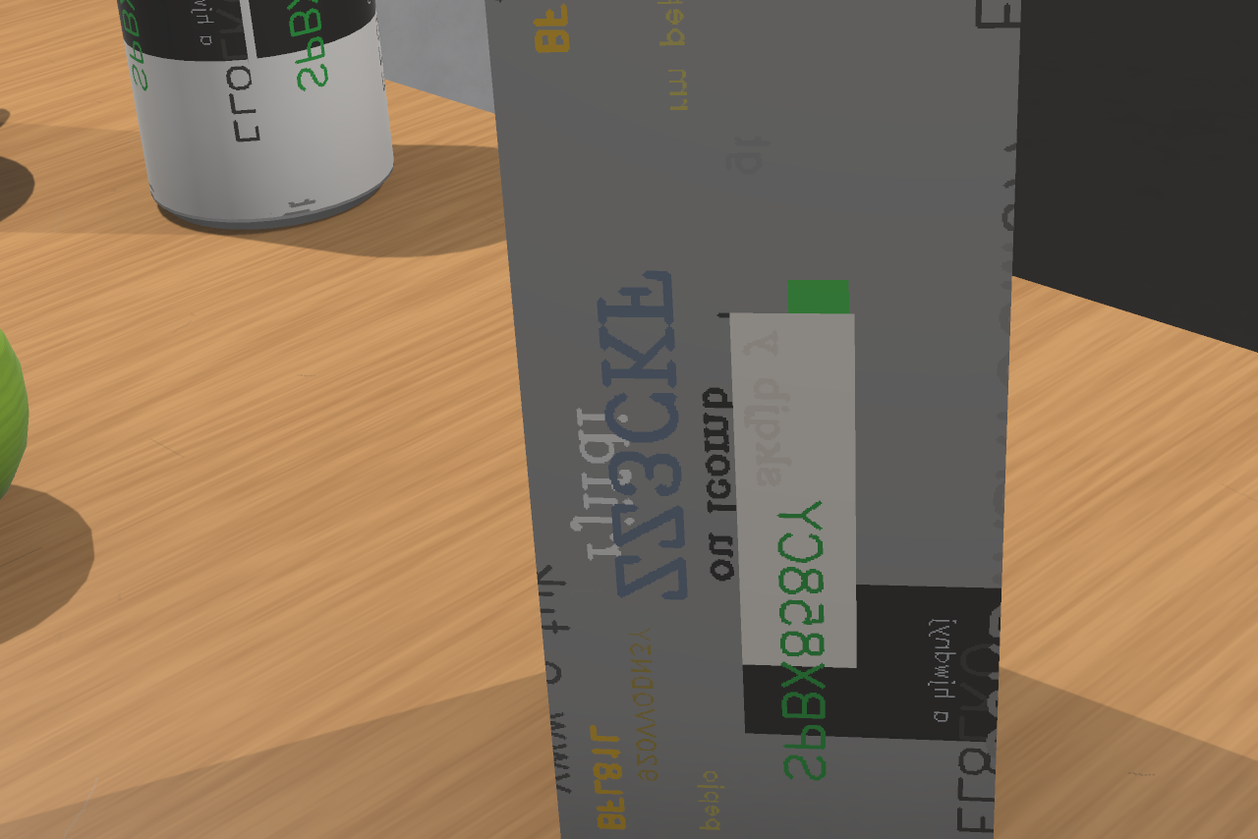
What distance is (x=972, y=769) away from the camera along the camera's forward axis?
1.077ft

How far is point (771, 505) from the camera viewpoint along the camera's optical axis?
0.310m

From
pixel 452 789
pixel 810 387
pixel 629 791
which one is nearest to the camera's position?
pixel 810 387

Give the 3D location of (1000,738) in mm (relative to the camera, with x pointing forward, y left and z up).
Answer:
(381, -68, -58)

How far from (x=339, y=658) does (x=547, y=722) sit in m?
0.049

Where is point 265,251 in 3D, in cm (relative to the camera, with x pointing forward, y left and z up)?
(59.9, 10.4, 4.8)

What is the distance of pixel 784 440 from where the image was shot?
30.5 cm

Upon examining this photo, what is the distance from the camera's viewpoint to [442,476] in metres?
0.478

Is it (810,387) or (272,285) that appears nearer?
(810,387)

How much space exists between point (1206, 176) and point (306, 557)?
7.585 feet

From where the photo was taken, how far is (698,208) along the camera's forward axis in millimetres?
289

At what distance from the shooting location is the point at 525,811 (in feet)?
1.216

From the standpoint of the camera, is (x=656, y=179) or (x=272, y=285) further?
(x=272, y=285)

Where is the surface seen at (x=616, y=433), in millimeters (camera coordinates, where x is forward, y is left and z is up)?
(308, 2, -2)

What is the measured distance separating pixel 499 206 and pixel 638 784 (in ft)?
1.011

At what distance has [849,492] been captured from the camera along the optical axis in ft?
1.009

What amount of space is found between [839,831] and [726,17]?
0.447 feet

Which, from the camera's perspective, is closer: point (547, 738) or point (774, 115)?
point (774, 115)

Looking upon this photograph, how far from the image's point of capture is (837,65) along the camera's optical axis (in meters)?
0.277

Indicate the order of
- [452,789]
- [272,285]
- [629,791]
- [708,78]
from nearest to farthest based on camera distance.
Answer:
[708,78] → [629,791] → [452,789] → [272,285]

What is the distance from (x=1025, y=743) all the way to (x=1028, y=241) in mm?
2131

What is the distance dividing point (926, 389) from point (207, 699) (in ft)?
0.573

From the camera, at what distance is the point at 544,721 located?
39.4 cm
